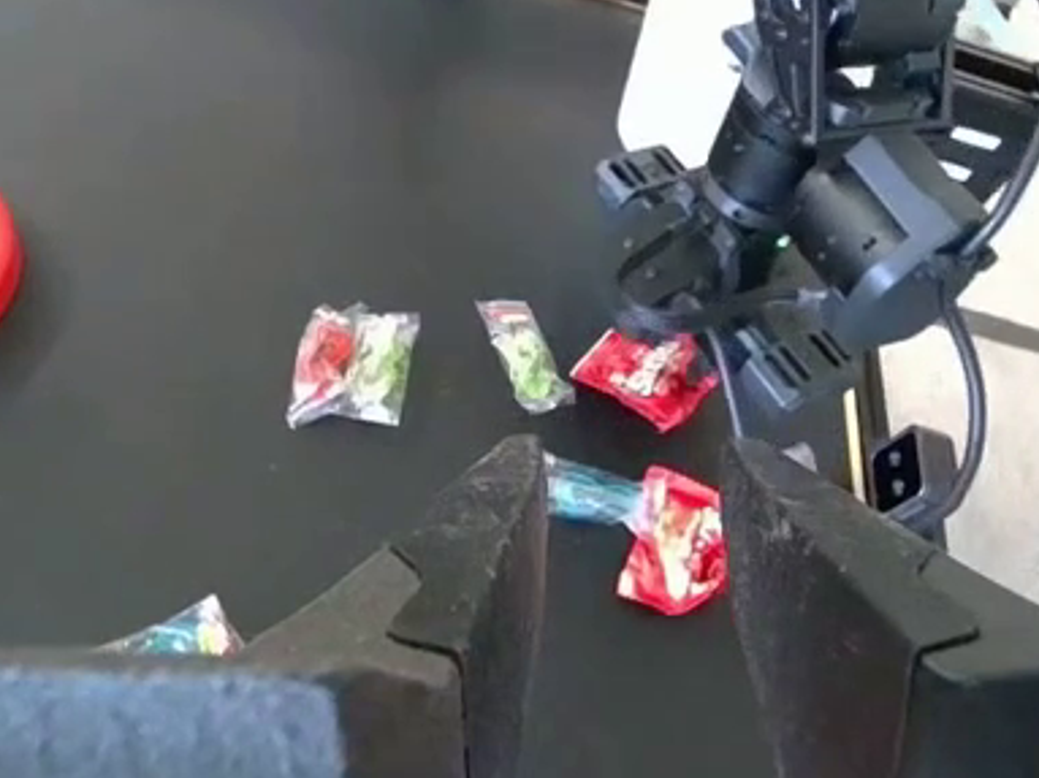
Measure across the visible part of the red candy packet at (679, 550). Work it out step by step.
True span: about 7.0 cm
Endpoints: (664, 610), (696, 484)
Apparent span = sqrt((696 - 664)^2 + (610 - 484)^2) = 130 px
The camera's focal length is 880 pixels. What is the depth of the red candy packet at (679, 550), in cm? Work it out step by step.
Depth = focal length * true span / apparent span = 880 * 7.0 / 130 = 47.4 cm
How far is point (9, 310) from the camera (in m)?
0.450
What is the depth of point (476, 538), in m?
0.075
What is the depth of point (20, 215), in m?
0.481
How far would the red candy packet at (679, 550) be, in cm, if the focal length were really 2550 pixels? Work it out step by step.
Depth = focal length * true span / apparent span = 2550 * 7.0 / 130 = 137.3 cm
